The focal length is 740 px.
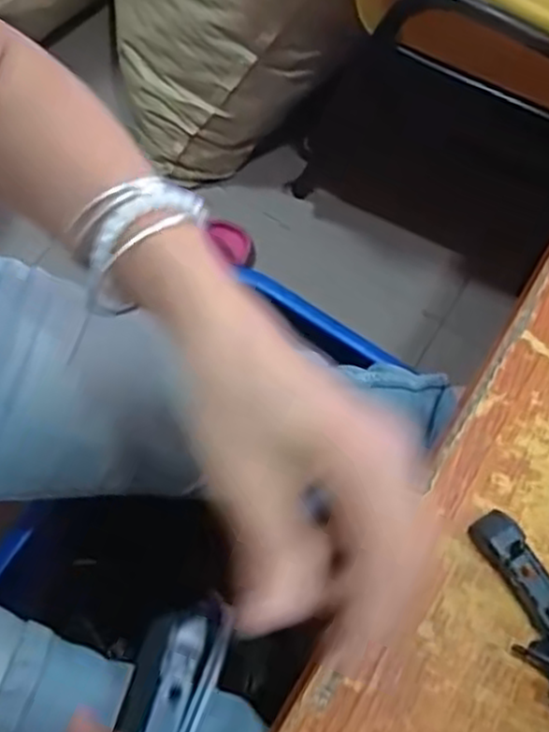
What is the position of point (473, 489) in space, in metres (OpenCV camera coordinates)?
(0.095, 0.059, 0.346)

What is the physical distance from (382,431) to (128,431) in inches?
10.61

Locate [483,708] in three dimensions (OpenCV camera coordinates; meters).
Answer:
(0.093, 0.151, 0.317)

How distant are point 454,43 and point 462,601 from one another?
55.8 cm

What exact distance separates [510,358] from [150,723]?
23.7 centimetres

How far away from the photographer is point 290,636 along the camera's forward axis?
0.645 m

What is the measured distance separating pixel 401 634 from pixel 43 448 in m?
0.262

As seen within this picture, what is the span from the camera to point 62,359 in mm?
477

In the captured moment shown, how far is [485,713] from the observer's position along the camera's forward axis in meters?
0.316

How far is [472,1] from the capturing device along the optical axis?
2.133 feet

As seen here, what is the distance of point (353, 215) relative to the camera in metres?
1.040

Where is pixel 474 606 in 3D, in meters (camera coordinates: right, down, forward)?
(0.092, 0.110, 0.330)

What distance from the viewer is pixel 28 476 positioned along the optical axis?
48.3cm

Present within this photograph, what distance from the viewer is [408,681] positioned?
31.7cm

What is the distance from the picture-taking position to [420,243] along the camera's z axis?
1.033 metres

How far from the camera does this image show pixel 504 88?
28.53 inches

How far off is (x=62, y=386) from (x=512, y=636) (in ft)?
0.999
